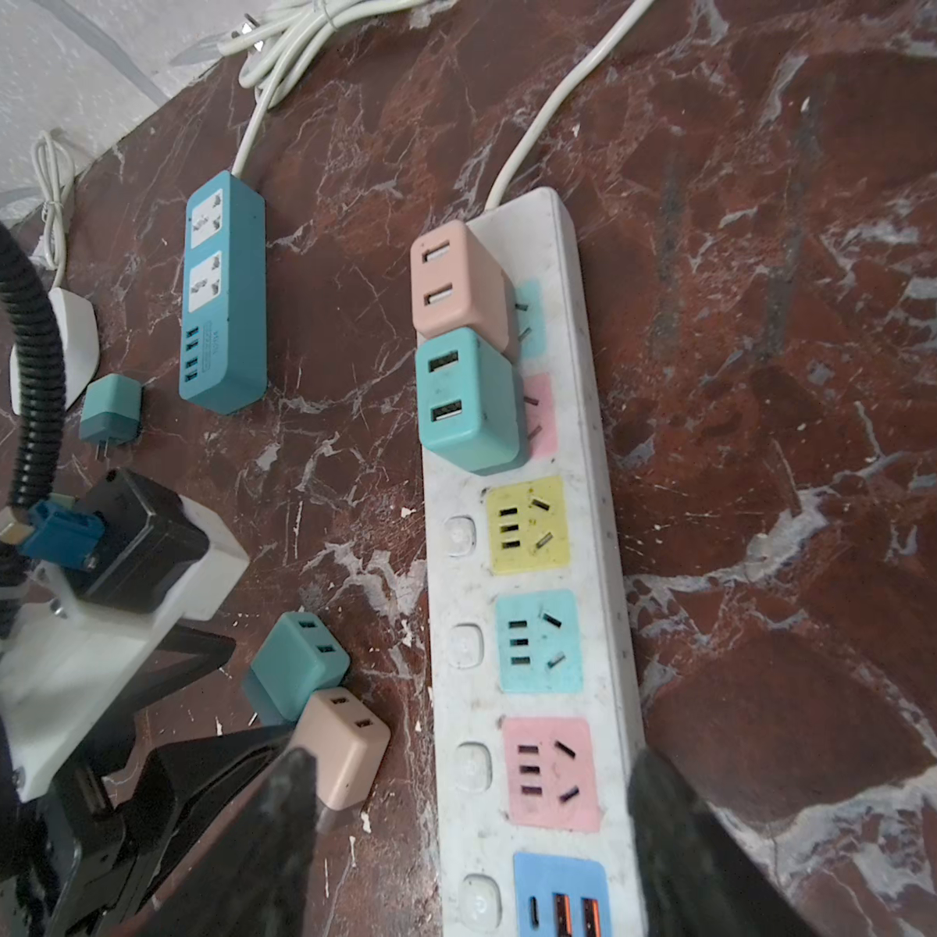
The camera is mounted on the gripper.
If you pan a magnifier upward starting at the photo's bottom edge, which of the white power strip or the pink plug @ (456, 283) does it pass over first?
the white power strip
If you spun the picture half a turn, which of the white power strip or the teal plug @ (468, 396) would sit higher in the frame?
the white power strip
